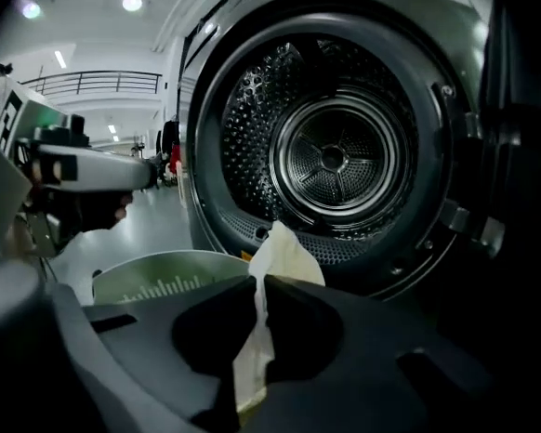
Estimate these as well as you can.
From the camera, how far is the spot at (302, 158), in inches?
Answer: approx. 24.1 in
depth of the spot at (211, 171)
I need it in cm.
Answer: approx. 31.8 cm
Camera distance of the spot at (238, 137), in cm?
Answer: approx. 47.5 cm
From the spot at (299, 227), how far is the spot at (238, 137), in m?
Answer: approx. 0.462 m
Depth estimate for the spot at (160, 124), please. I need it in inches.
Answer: approx. 113.0 in
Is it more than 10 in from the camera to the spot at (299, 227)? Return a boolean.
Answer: true
